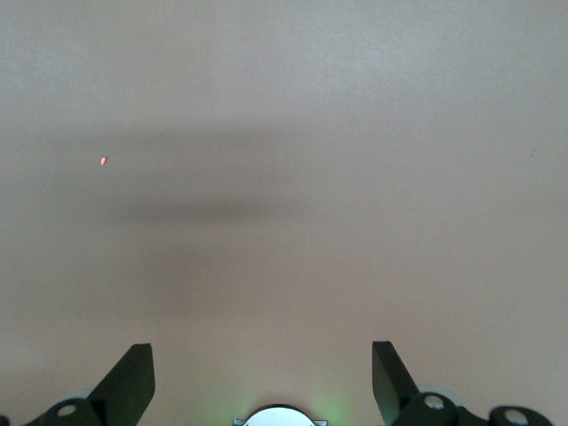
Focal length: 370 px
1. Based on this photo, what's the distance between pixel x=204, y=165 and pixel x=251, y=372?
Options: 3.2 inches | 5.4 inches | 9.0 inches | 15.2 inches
15.2 inches
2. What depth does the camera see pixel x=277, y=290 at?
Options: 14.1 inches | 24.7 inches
24.7 inches
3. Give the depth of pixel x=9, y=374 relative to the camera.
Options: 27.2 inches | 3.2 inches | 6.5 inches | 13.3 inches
27.2 inches
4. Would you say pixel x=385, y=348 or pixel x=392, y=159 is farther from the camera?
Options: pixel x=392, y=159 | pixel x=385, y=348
pixel x=392, y=159
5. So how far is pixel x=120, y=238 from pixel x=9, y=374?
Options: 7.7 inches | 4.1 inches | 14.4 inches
14.4 inches
